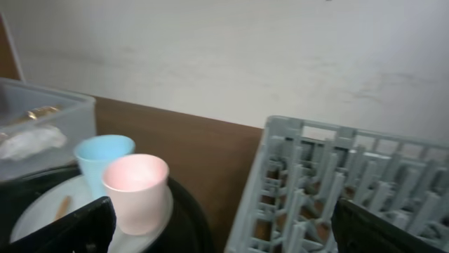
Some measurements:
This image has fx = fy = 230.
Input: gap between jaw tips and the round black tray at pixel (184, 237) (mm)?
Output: 241
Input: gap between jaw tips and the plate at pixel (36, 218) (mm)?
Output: 335
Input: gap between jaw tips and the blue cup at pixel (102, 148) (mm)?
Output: 319
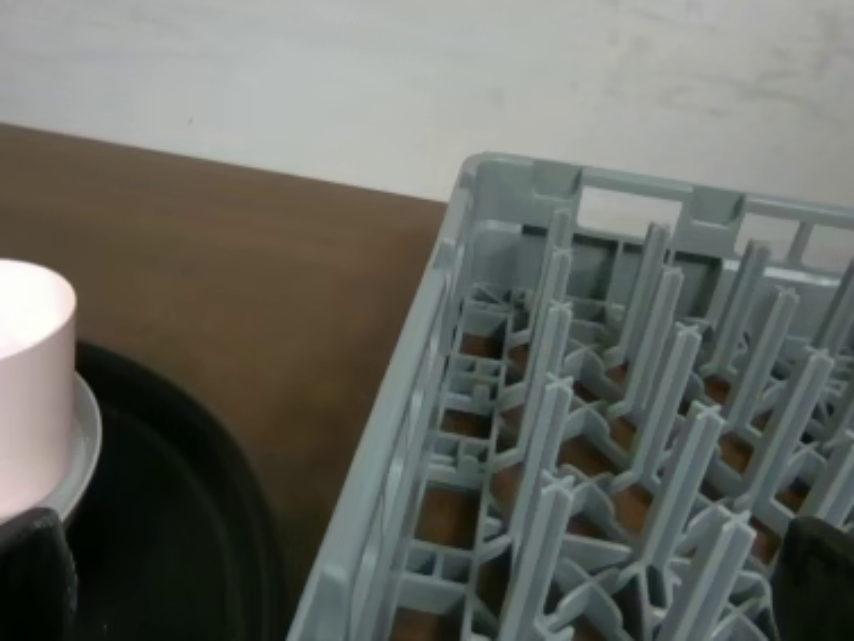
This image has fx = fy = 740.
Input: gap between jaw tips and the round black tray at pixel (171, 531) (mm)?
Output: 241
